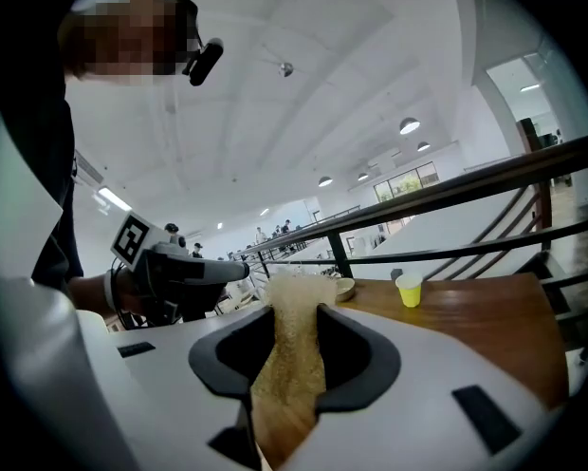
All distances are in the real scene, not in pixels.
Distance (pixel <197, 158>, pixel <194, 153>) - 0.173 meters.
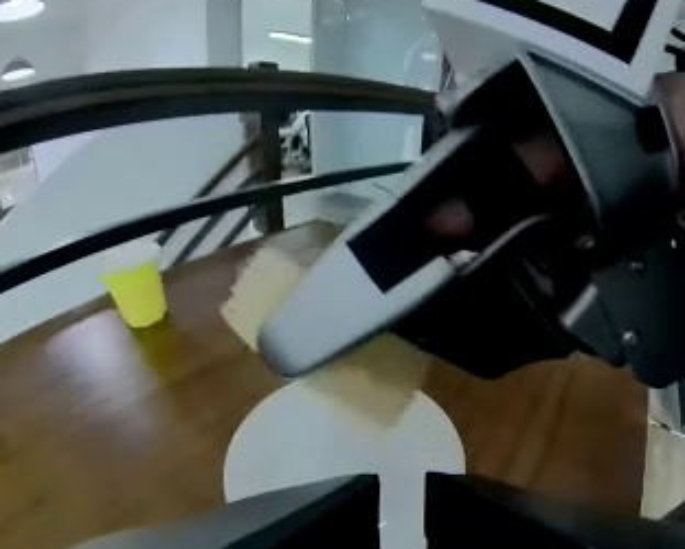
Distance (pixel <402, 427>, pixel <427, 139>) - 1.104 meters.
